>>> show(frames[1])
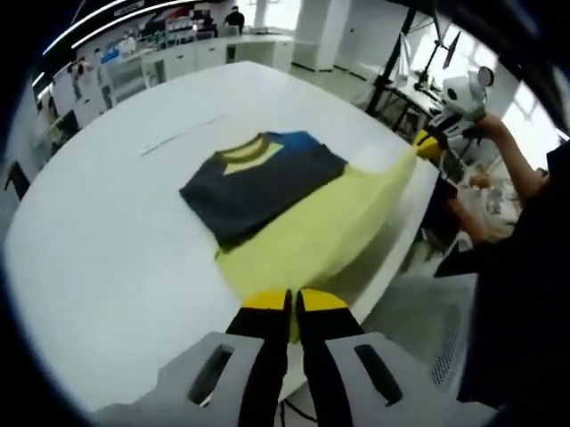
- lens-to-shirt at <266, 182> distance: 34.8 cm
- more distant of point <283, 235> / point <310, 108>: Point <310, 108>
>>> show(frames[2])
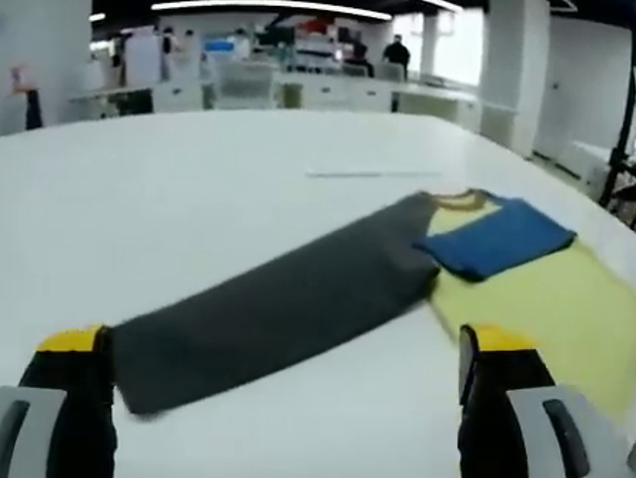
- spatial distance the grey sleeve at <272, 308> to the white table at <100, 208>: 29.7 cm
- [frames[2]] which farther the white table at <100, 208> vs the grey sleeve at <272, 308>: The white table
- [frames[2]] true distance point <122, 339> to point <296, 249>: 19.5 cm
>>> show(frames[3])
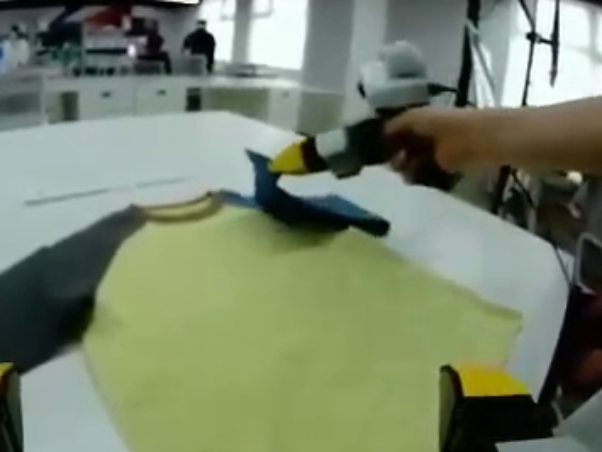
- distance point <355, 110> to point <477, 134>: 429.1 cm
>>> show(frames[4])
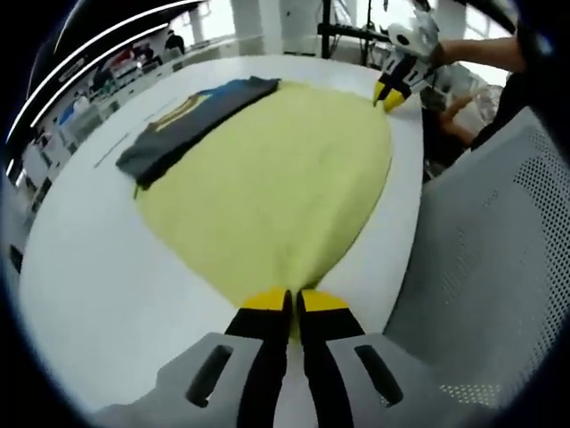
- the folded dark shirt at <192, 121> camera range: 25.8 cm
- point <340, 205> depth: 16.0 cm
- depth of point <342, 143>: 21.2 cm
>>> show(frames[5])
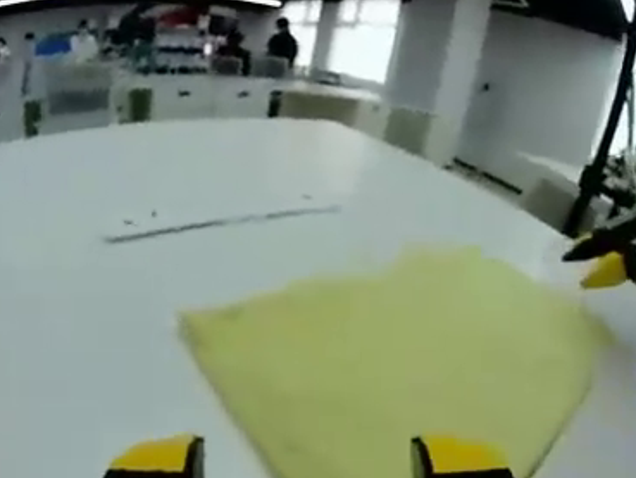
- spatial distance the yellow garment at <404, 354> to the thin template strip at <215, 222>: 24.0 cm
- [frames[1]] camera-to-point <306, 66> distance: 329.3 cm
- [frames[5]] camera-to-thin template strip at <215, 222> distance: 37.9 cm
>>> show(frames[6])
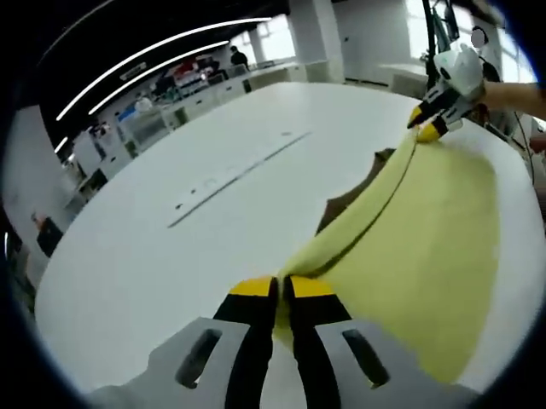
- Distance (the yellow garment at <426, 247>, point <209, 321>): 17.7 cm
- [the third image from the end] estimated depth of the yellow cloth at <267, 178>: 18.1 cm
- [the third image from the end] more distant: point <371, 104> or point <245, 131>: Point <371, 104>
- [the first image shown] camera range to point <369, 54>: 314.4 cm
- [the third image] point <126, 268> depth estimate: 31.4 cm
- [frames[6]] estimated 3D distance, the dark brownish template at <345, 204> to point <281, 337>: 14.3 cm
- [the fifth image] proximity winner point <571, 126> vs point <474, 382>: Point <474, 382>
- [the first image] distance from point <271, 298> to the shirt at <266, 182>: 27.2 cm
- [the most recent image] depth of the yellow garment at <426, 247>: 12.3 cm
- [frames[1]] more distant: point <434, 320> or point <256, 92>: Point <256, 92>
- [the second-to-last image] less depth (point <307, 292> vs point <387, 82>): Point <307, 292>
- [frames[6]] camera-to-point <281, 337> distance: 11.0 cm
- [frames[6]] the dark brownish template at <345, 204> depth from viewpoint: 18.4 cm
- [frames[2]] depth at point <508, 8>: 279.0 cm
